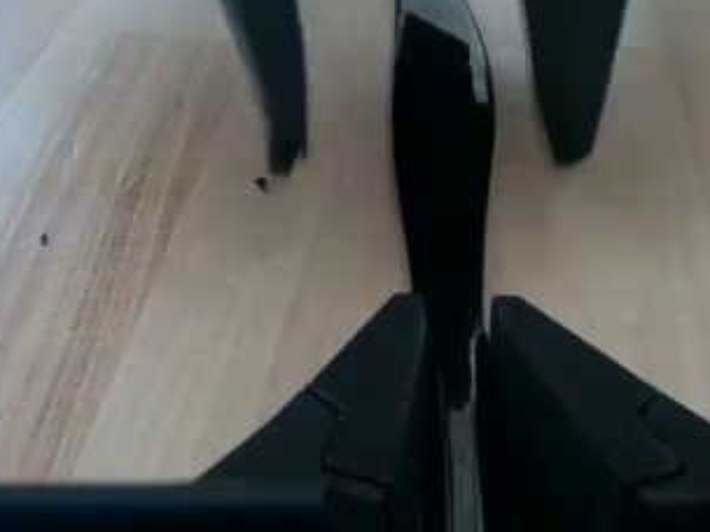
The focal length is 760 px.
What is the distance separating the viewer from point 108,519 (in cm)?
3.5

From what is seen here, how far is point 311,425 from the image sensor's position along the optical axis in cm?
7.0

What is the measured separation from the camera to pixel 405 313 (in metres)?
0.10

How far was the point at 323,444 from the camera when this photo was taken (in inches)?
2.61

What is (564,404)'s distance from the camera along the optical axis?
0.08 meters

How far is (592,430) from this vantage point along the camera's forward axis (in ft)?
0.23

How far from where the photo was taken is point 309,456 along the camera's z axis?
0.06 m

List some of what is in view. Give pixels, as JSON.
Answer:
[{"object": "slim black handle", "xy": [442, 89]}]

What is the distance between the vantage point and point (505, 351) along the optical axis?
0.305ft

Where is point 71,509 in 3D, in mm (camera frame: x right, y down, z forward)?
(-13, 11, 36)
